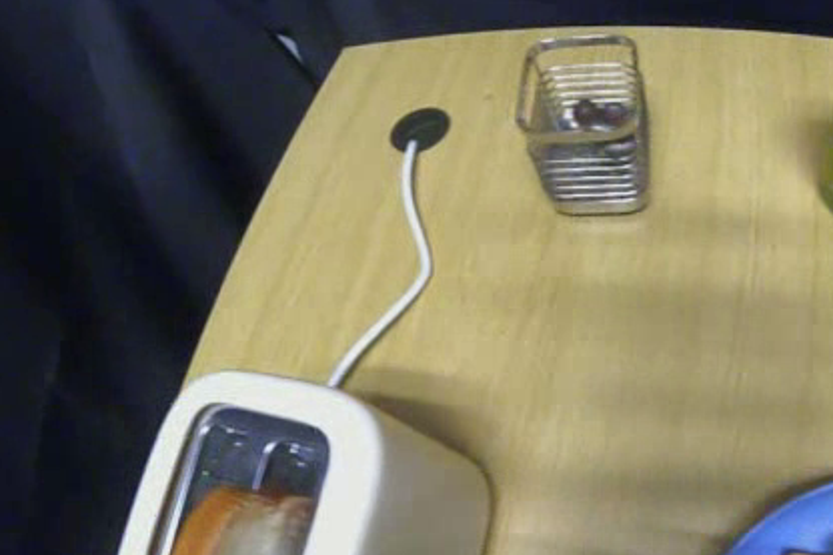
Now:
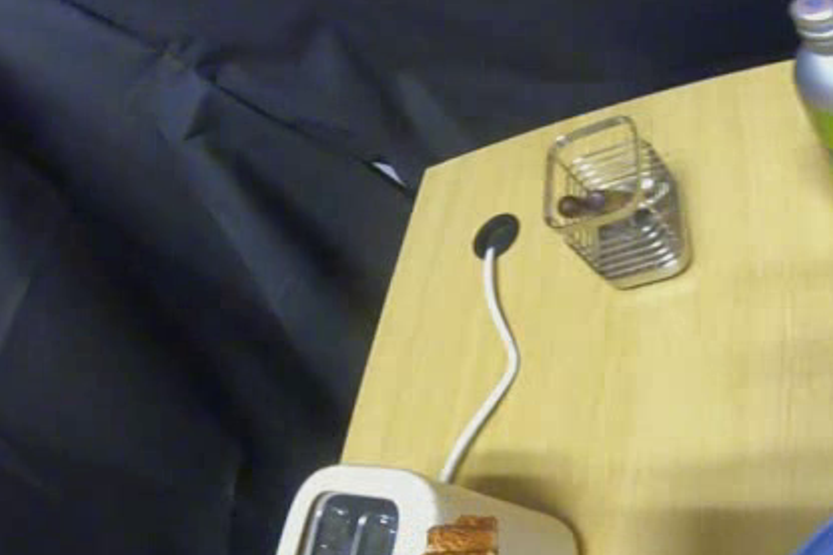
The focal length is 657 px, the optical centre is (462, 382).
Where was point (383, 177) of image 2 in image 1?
[284, 51]
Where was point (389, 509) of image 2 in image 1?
[310, 437]
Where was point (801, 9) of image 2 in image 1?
out of view
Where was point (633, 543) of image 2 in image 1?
[553, 493]
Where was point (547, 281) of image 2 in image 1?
[475, 191]
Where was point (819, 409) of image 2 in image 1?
[768, 384]
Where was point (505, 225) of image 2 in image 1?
[432, 120]
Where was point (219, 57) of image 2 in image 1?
out of view
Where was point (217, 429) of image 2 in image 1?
[43, 307]
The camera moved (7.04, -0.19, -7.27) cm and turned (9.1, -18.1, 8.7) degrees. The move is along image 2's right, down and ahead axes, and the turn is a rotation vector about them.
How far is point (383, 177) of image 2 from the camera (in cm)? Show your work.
Match in image 1: (284, 51)
Lens distortion: too large to triangulate
Estimated depth ≈ 101.4 cm
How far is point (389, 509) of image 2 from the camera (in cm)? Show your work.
Match in image 1: (310, 437)
Lens distortion: too large to triangulate
Estimated depth ≈ 33.2 cm
